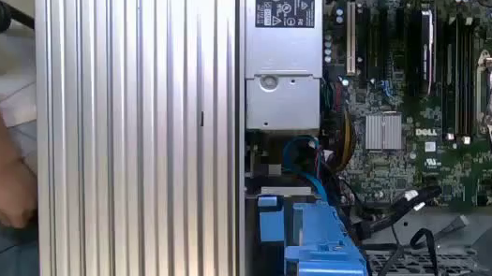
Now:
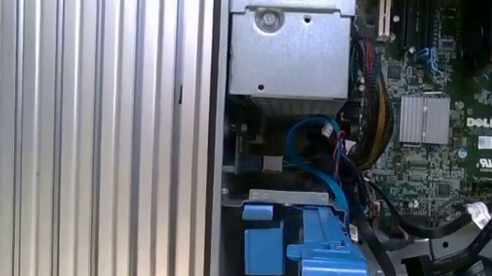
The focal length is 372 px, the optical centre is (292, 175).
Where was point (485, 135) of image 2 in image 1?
[430, 141]
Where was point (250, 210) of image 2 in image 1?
[262, 200]
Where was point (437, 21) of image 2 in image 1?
[390, 59]
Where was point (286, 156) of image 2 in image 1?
[283, 164]
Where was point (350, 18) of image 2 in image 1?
[319, 78]
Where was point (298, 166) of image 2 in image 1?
[292, 170]
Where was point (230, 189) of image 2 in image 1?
[248, 187]
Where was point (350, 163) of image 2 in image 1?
[328, 167]
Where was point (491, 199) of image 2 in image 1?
[436, 189]
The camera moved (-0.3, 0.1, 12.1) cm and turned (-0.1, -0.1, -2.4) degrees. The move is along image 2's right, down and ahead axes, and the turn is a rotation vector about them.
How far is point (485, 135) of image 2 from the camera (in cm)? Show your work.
In image 1: (430, 141)
Lens distortion: small
Without the rotation = (430, 141) rotated by (0.1, 0.1, 2.4) degrees = (432, 146)
Parallax in x = 432 − 485 = -53 px
Pixels from centre = 432 − 292 = 140 px
Depth = (focal length × move right − pixels from centre × move ahead) ÷ parallax = (372 × (-0.3) − 140 × 12.1) ÷ (-53) = (-111.6 − 1694) ÷ (-53) = -1805.6 ÷ (-53) = 34.1 cm
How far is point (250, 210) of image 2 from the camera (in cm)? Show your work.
In image 1: (262, 200)
Lens distortion: small
Without the rotation = (262, 200) rotated by (0.1, 0.1, 2.4) degrees = (262, 198)
Parallax in x = 262 − 250 = 12 px
Pixels from centre = 262 − 292 = -30 px
Depth = (focal length × move right − pixels from centre × move ahead) ÷ parallax = (372 × (-0.3) − (-30) × 12.1) ÷ 12 = (-111.6 − (-363)) ÷ 12 = 251.4 ÷ 12 = 20.9 cm
